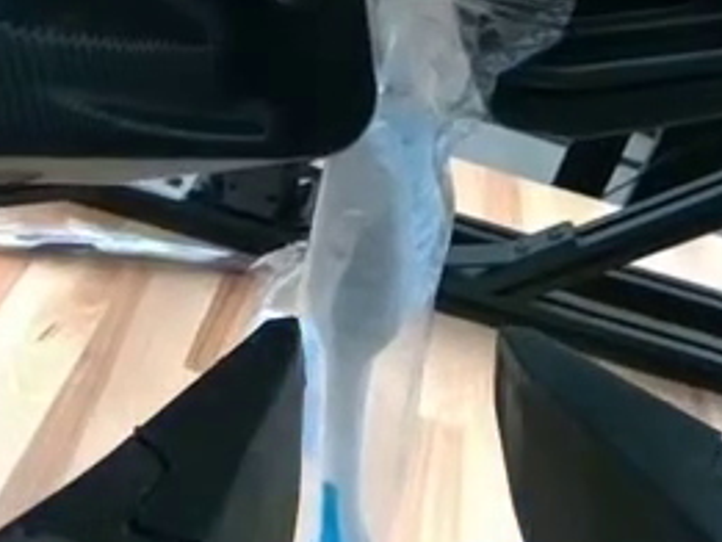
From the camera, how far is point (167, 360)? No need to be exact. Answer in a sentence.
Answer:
It's roughly 40 cm from the lens.
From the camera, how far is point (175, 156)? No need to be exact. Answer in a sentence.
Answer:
It's roughly 7 cm from the lens.
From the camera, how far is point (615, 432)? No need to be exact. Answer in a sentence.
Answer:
It's roughly 8 cm from the lens.
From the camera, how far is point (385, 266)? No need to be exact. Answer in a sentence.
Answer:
It's roughly 12 cm from the lens.
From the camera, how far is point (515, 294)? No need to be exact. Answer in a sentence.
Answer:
It's roughly 48 cm from the lens.
